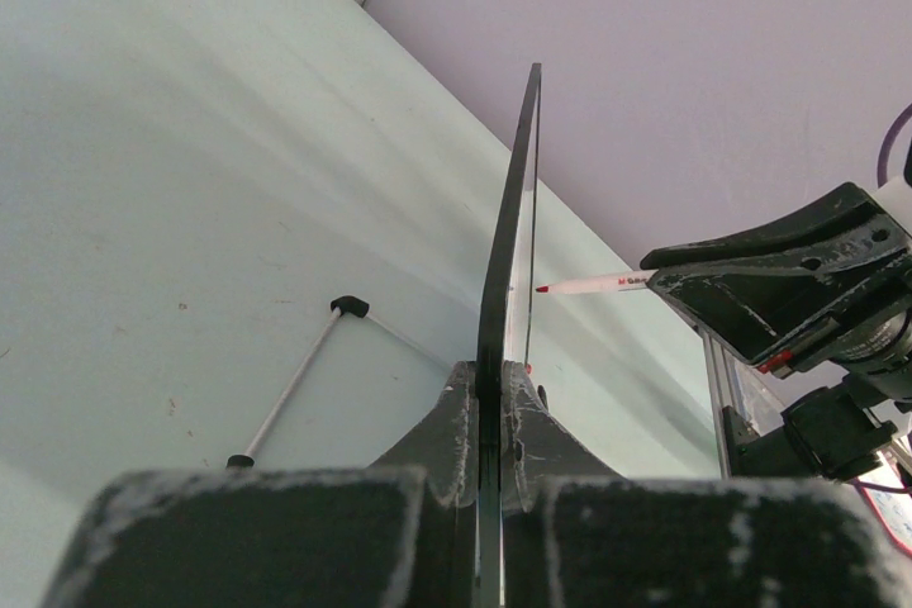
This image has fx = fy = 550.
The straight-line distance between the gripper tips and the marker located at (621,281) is 6.7 inches.
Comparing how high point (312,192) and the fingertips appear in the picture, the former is higher.
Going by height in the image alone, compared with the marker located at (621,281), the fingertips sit lower.
